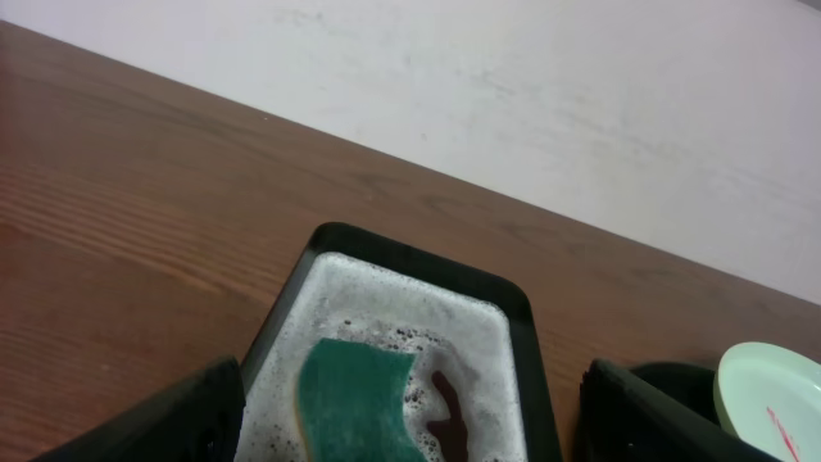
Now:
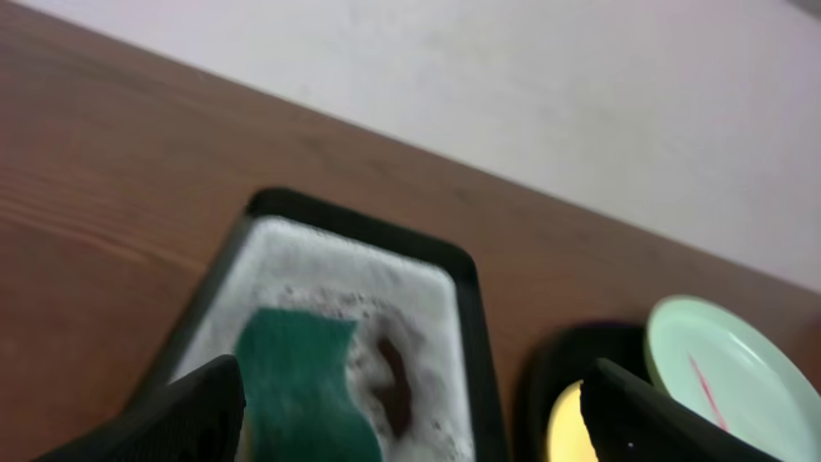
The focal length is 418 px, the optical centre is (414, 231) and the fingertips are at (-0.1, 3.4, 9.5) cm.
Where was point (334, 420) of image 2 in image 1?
[393, 454]
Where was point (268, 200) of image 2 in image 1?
[329, 235]
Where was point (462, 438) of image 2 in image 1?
out of view
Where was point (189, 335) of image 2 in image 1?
[257, 365]
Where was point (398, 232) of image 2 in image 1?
[452, 268]
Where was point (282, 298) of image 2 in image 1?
[341, 330]
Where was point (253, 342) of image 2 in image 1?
[316, 373]
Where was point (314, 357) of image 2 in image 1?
[373, 389]
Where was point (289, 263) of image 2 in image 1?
[347, 296]
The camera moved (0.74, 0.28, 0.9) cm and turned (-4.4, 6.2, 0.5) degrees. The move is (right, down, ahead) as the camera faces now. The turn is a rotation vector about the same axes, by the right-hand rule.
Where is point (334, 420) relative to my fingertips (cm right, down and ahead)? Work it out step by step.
Same point in image 1: (393, 454)
Lens distortion: small
Without the rotation = (393, 454) rotated by (4.4, -6.2, -0.5) degrees = (351, 417)
Disparity in x = 351 - 334 = 17 px
Pixels from centre = 351 - 414 = -63 px
Depth = (focal length · move right - pixels from centre · move ahead) / disparity = (418 · 0.74 - (-63) · 0.9) / 17 = (309.32 - (-56.7)) / 17 = 366.02 / 17 = 21.5 cm
Right of the camera = (x - centre x) · depth / focal length = (334 - 414) · 21.5 / 418 = -4.1 cm
Down from the camera = (y - centre y) · depth / focal length = (420 - 231) · 21.5 / 418 = 9.7 cm
From the fingertips = (right, down, depth) - fingertips = (-4.1, 9.7, 21.5) - (-0.1, 3.4, 9.5) = (-4.0, 6.3, 12.0) cm
Between the fingers? no
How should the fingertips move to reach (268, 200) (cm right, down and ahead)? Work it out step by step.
Same point in image 1: (329, 235)
Lens distortion: small, but the point shifts too little to triangulate reliably
Estimated depth ≈ 32.8 cm
Right of the camera = (x - centre x) · depth / focal length = (268 - 414) · 32.8 / 418 = -11.5 cm
Down from the camera = (y - centre y) · depth / focal length = (200 - 231) · 32.8 / 418 = -2.4 cm
From the fingertips = (right, down, depth) - fingertips = (-11.5, -2.4, 32.8) - (-0.1, 3.4, 9.5) = (-11.4, -5.8, 23.3) cm
Between the fingers? no
